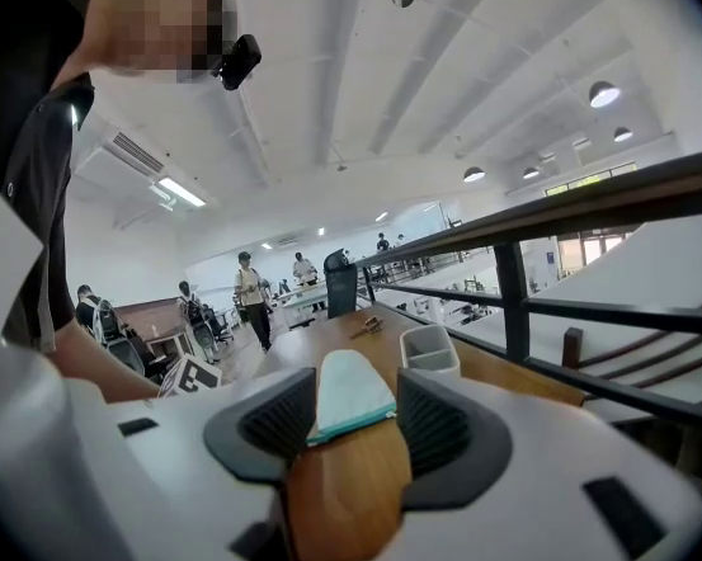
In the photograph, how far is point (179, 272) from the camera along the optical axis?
11.620 ft

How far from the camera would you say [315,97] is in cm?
214.2

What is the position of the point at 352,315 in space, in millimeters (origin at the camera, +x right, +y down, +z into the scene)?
(7, 193, 1042)

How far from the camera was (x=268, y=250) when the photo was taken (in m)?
4.865

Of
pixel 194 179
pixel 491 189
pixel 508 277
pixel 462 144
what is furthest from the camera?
pixel 491 189

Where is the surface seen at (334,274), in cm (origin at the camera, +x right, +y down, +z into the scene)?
(-14.1, -4.9, 161.8)

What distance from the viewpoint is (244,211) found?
12.728 ft

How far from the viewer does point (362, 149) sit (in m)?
3.996

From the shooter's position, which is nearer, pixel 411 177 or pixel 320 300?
pixel 320 300

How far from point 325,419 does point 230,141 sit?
12.082 ft

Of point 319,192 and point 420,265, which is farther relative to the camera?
point 420,265

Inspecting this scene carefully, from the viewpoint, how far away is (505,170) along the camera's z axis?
469.0 cm

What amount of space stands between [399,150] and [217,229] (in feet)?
15.846

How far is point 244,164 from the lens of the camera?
2.999m

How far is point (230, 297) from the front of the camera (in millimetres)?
4502

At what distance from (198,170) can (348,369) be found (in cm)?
404.4

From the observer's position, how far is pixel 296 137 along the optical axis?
2.917m

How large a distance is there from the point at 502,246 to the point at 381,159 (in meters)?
4.885

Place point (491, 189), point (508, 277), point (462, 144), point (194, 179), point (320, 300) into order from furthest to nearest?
point (491, 189), point (462, 144), point (194, 179), point (320, 300), point (508, 277)

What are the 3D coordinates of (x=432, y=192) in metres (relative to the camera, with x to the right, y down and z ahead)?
(2.171, -2.352, 4.552)

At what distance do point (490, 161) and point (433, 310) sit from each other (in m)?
5.075

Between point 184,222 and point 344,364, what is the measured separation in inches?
208.48

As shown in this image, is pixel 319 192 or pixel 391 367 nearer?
pixel 391 367
